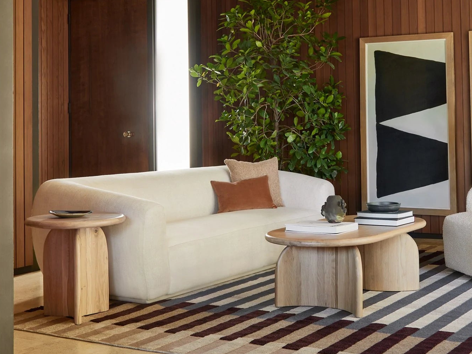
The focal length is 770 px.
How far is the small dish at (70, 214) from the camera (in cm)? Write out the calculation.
Endpoints: (49, 212), (92, 212)
Real span ≈ 24.3 cm
Span in pixels = 92 − 49 = 43 px
Distance from the camera = focal length × real span ÷ span in pixels = 770 × 24.3 ÷ 43 = 435.1 cm
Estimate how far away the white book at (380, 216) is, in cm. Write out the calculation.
Endpoints: (355, 218), (413, 217)
Real span ≈ 35.5 cm
Span in pixels = √((413 − 355)² + (218 − 217)²) = 58 px
Distance from the camera = focal length × real span ÷ span in pixels = 770 × 35.5 ÷ 58 = 471.3 cm
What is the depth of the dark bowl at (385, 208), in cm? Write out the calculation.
Endpoints: (366, 207), (400, 207)
Real span ≈ 20.8 cm
Span in pixels = 400 − 366 = 34 px
Distance from the camera = focal length × real span ÷ span in pixels = 770 × 20.8 ÷ 34 = 471.1 cm
